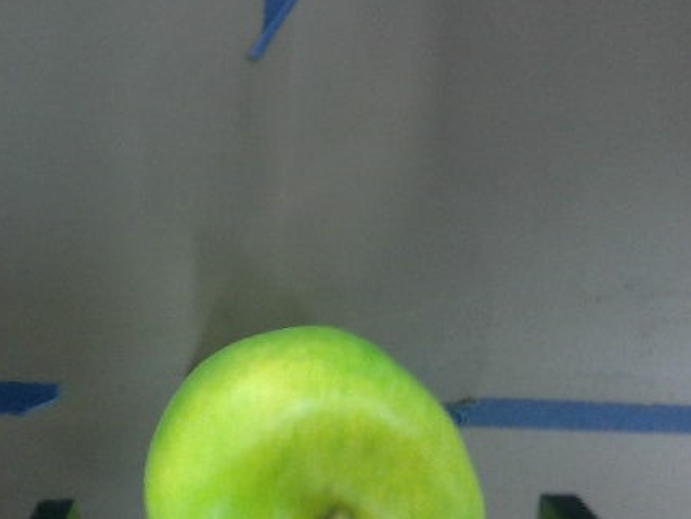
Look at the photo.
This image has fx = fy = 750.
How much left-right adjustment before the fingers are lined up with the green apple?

right by 0.3 centimeters

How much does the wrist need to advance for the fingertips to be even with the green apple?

approx. 1.0 centimeters

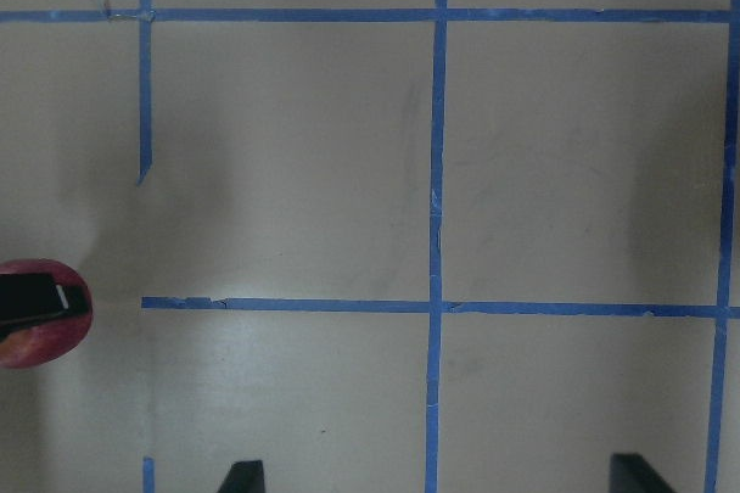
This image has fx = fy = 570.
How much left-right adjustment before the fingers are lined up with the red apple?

left by 25.3 centimeters

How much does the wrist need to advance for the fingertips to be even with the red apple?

approx. 21.4 centimeters

